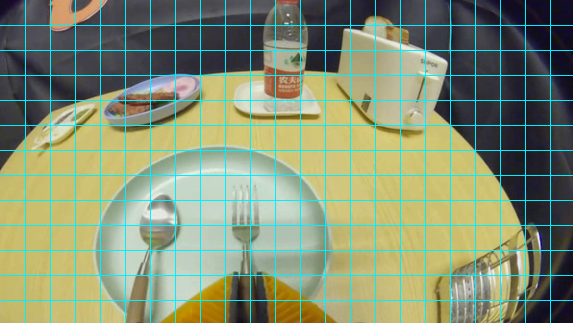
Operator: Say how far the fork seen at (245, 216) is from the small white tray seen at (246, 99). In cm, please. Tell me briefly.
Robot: That's roughly 27.0 cm.
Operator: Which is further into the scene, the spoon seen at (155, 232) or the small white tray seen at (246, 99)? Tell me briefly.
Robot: The small white tray is deeper.
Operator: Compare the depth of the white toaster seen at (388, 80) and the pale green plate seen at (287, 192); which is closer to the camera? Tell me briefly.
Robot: the pale green plate
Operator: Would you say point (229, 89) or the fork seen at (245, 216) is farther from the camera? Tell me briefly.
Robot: Point (229, 89) is further away.
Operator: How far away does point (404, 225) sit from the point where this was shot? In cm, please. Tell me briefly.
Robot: Roughly 20.4 cm from the viewpoint.
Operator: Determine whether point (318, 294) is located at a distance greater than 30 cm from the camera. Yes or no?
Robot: No
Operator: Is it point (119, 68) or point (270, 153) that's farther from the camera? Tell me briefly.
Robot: Point (119, 68), I'd say.
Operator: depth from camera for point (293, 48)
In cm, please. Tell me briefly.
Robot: Somewhere near 26.2 cm.
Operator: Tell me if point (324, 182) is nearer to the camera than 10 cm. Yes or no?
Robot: No
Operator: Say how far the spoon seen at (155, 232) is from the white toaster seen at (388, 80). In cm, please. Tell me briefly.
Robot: Looks like 36.7 cm.
